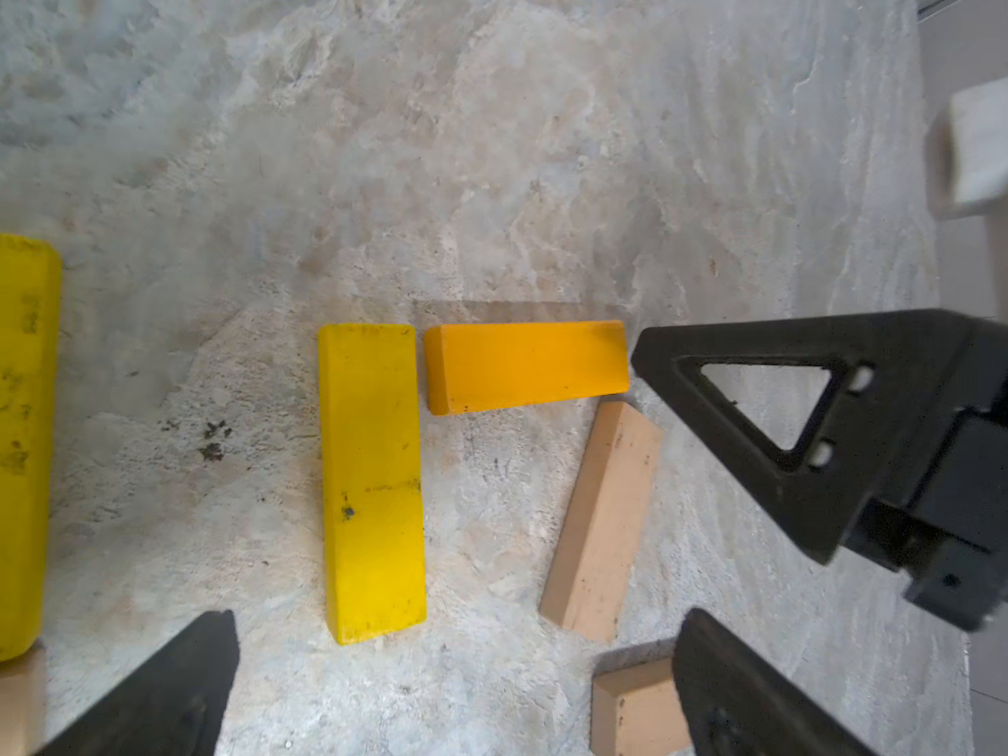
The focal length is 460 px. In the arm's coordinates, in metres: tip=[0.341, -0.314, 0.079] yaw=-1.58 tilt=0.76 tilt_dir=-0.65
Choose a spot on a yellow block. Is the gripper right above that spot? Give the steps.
Yellow block: at (365, 355)
Spot straight below the gripper: (372, 562)
Offset right in the image ~ -0.004 m
Offset up in the image ~ 0.057 m
Image right, in the arm's axes = (cos(yaw), sin(yaw)) = (cos(-1.58), sin(-1.58)) = (-0.009, -1.000)
Image up, in the arm's axes = (-sin(yaw), cos(yaw)) = (1.000, -0.009)
Move = offset right * image right + offset up * image up = -0.004 * (-0.009, -1.000) + 0.057 * (1.000, -0.009) = (0.057, 0.003) m
Target = tip + move = (0.341, -0.314) + (0.057, 0.003) = (0.398, -0.311) m
Length of the move = sqrt(0.057**2 + 0.003**2) = 0.057 m
Lined up (within 0.02 m)? 0.057 >= 0.02, so no
